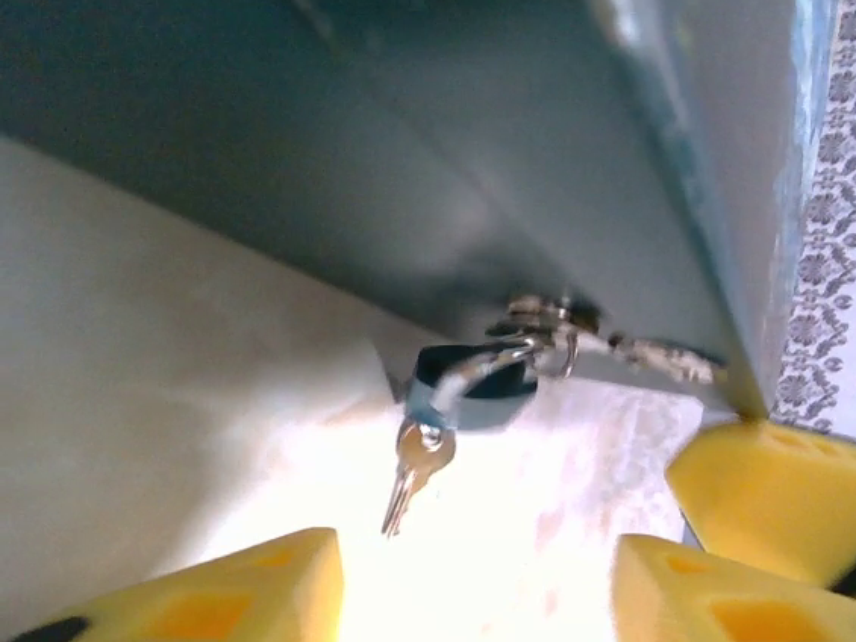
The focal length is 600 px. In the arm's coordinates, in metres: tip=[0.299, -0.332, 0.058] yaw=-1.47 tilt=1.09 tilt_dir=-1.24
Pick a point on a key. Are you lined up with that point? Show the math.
Key: at (426, 448)
Going straight down, the gripper lands at: (286, 497)
Error right in the picture ≈ 0.044 m
Error up in the picture ≈ -0.008 m (measured in the arm's xy plane; from this camera angle, the point appears above the landing spot)
Picture right, in the arm's axes = (cos(yaw), sin(yaw)) = (cos(-1.47), sin(-1.47)) = (0.101, -0.995)
Picture up, in the arm's axes = (-sin(yaw), cos(yaw)) = (0.995, 0.101)
Move = error right * picture right + error up * picture up = 0.044 * (0.101, -0.995) + (-0.008) * (0.995, 0.101) = (-0.004, -0.045) m
Target = tip + move = (0.299, -0.332) + (-0.004, -0.045) = (0.295, -0.377) m
Distance to move = sqrt((-0.004)^2 + (-0.045)^2) = 0.045 m
Lined up (within 0.02 m)? 0.045 >= 0.02, so no
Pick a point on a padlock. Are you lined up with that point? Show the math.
Padlock: at (493, 400)
Going straight down, the gripper lands at: (286, 497)
Error right in the picture ≈ 0.034 m
Error up in the picture ≈ 0.013 m
Picture right, in the arm's axes = (cos(yaw), sin(yaw)) = (cos(-1.47), sin(-1.47)) = (0.101, -0.995)
Picture up, in the arm's axes = (-sin(yaw), cos(yaw)) = (0.995, 0.101)
Move = error right * picture right + error up * picture up = 0.034 * (0.101, -0.995) + 0.013 * (0.995, 0.101) = (0.016, -0.033) m
Target = tip + move = (0.299, -0.332) + (0.016, -0.033) = (0.315, -0.365) m
Distance to move = sqrt(0.016^2 + (-0.033)^2) = 0.037 m
Lined up (within 0.02 m)? 0.037 >= 0.02, so no
